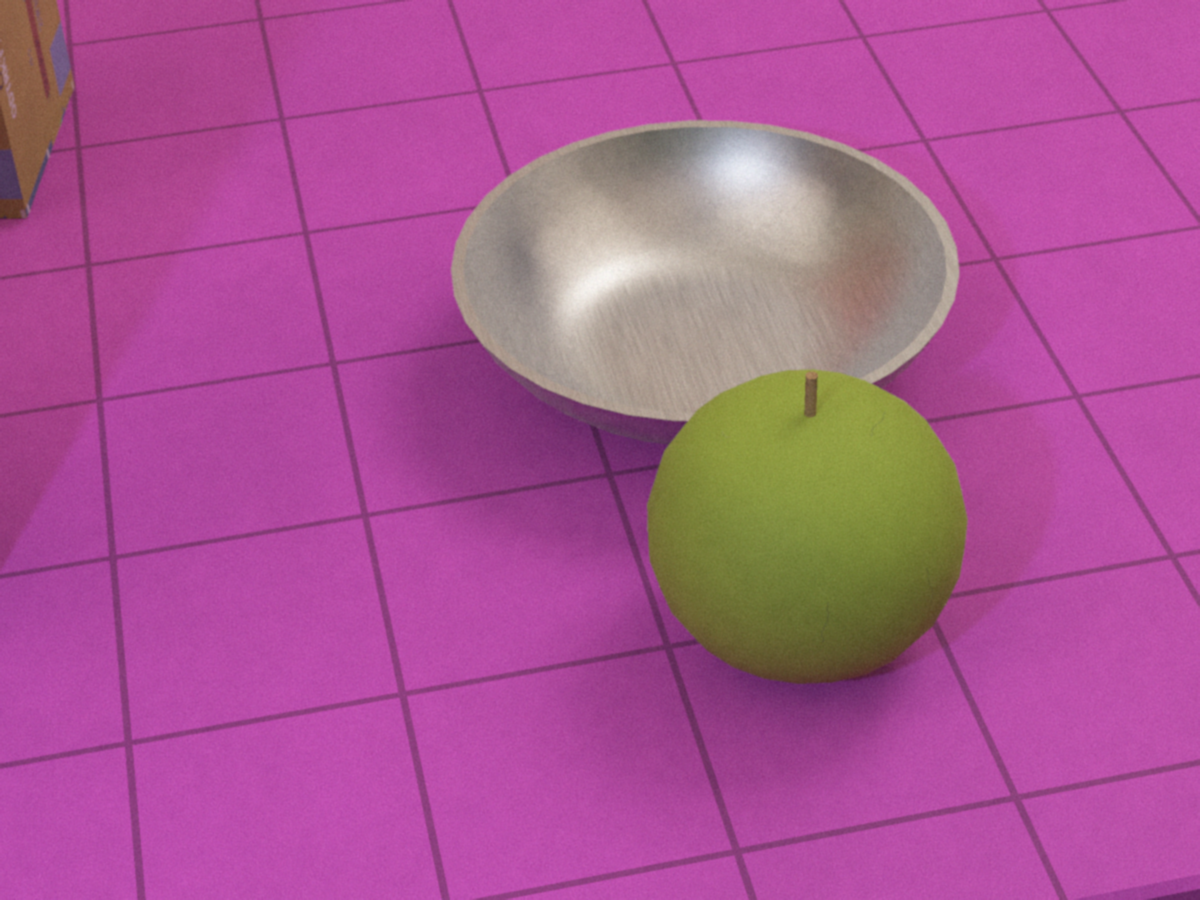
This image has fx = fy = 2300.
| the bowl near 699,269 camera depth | 61.1cm |
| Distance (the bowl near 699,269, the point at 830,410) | 14.4cm |
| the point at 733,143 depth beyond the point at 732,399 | 13.0cm |
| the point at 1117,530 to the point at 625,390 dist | 12.5cm |
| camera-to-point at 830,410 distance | 47.4cm |
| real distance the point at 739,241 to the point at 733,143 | 2.6cm |
